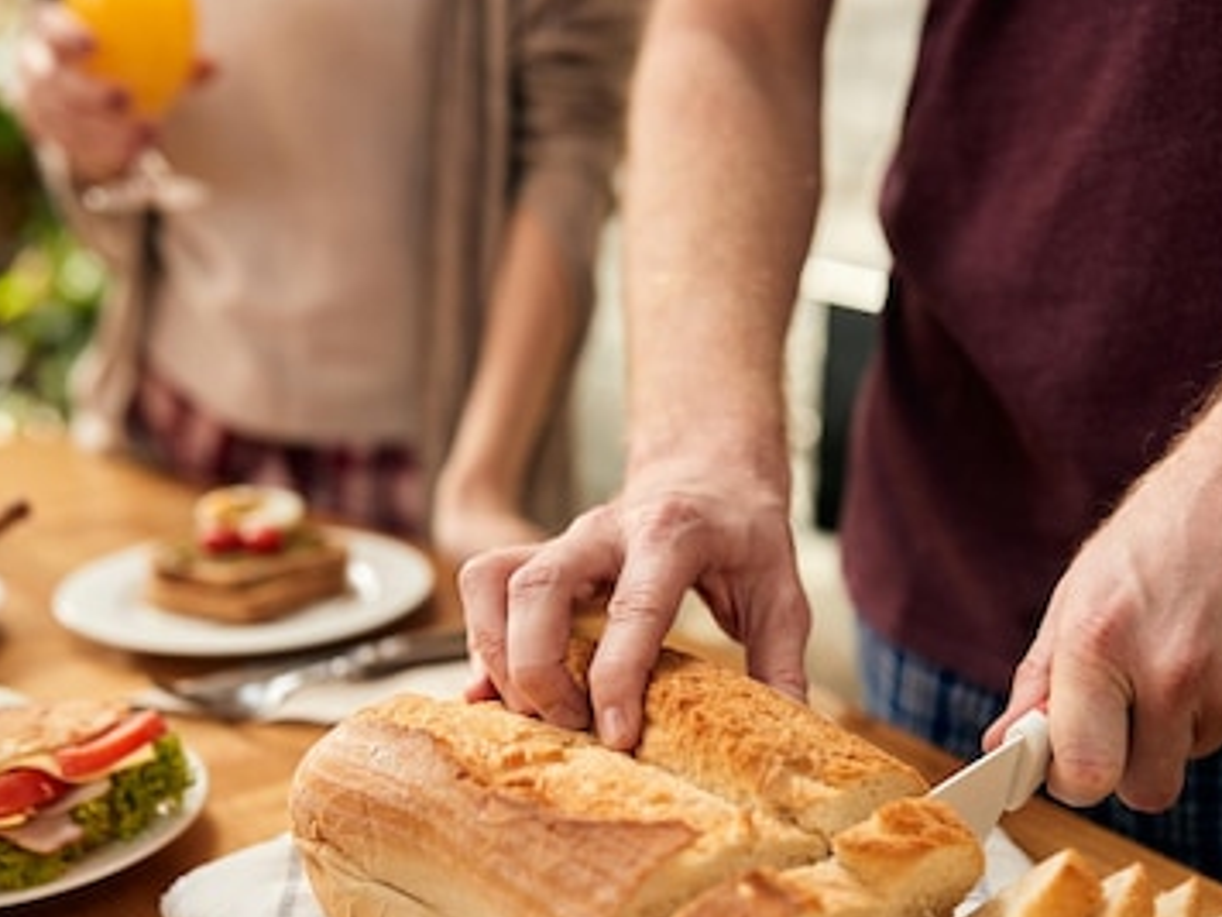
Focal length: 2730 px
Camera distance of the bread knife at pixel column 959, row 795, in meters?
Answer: About 0.889 m from the camera.
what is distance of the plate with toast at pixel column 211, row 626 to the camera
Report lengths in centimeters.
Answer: Close to 127.4 cm.
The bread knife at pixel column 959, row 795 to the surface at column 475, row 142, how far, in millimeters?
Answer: Just about 812 mm.
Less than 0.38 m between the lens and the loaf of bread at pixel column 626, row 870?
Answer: no
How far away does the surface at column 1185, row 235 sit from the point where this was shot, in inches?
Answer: Roughly 42.5 in from the viewpoint.
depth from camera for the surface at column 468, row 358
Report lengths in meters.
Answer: Estimated at 1.639 m.
